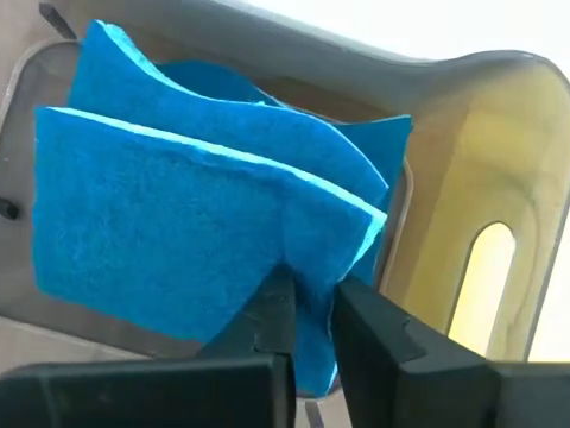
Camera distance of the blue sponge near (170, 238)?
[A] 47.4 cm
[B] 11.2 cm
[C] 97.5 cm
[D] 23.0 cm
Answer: [B] 11.2 cm
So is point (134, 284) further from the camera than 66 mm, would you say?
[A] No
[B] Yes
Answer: [B] Yes
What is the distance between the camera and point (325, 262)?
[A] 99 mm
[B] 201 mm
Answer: [A] 99 mm
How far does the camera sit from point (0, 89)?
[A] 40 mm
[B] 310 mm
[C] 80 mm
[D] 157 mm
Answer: [D] 157 mm
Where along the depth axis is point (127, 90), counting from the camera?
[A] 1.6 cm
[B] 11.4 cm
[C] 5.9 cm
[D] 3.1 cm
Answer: [B] 11.4 cm
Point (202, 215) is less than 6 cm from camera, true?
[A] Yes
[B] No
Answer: [B] No
